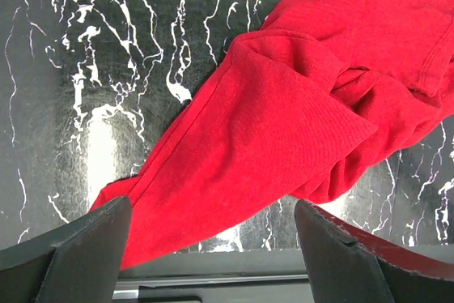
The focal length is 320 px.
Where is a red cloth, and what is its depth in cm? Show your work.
Pixel: (360, 61)
Edges: (238, 37), (349, 187)
Span in the image = sqrt((349 - 238)^2 + (187 - 37)^2) = 187 px
True span: about 20.0 cm
Distance = focal length * true span / span in the image = 320 * 20.0 / 187 = 34.2 cm
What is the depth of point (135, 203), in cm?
32.3
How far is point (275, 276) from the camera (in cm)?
38.0
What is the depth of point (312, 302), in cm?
38.7
